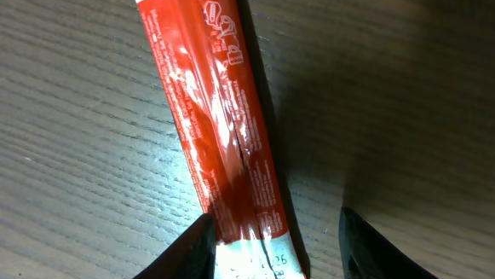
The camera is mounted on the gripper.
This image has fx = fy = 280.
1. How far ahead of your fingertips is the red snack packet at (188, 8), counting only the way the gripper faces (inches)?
0.6 in
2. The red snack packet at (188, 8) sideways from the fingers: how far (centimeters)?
2.3 cm left
